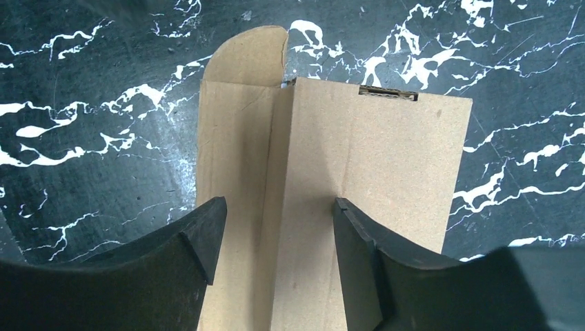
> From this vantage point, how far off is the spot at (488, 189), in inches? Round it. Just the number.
9
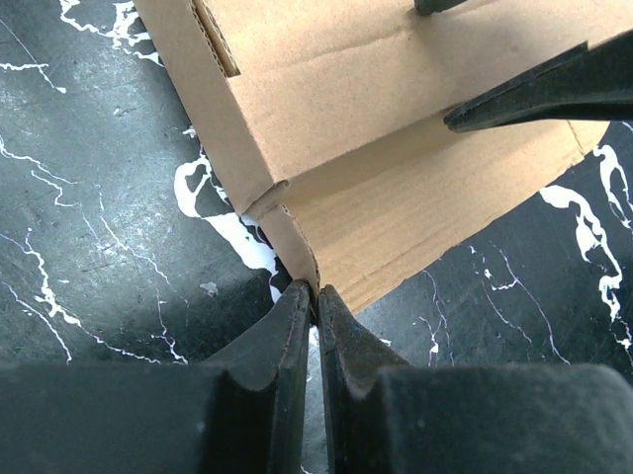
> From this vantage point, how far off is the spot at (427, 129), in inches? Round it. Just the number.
6
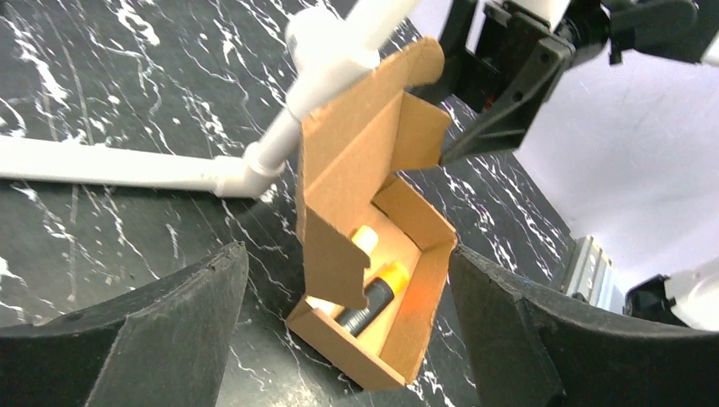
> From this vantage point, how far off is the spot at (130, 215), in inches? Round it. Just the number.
11
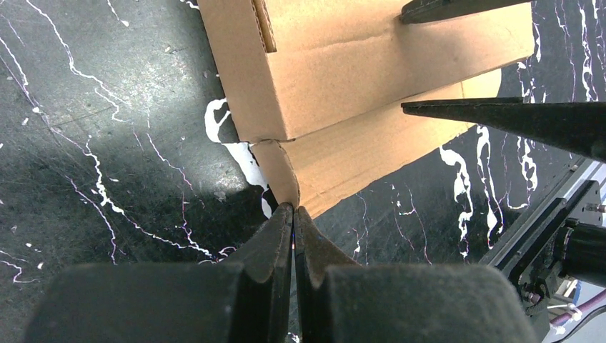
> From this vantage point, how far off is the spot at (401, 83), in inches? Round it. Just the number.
5
